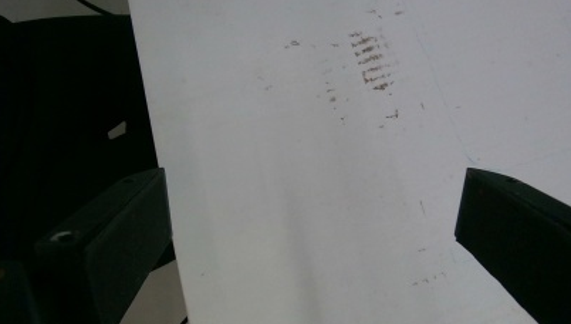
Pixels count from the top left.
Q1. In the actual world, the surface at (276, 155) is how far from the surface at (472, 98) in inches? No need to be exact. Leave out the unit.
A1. 9

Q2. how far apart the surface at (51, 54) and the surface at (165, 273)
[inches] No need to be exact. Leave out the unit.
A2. 25

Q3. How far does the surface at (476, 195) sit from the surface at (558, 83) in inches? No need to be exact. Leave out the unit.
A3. 14

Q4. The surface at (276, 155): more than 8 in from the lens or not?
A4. Yes.

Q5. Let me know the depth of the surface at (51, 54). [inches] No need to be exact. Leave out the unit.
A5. 18

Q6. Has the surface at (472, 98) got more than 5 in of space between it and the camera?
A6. Yes.

